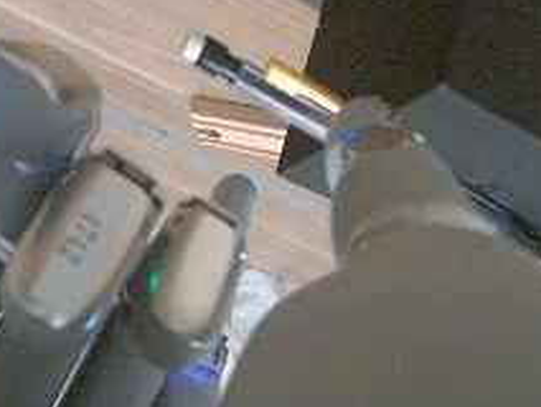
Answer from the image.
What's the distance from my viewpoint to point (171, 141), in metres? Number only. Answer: 0.434
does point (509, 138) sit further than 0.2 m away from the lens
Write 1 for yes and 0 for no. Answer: 0
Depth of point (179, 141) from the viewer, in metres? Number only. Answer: 0.430
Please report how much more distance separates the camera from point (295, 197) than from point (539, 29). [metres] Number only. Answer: 0.302
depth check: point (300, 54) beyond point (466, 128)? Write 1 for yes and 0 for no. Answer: 1
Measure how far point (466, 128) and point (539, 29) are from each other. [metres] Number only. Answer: 0.028
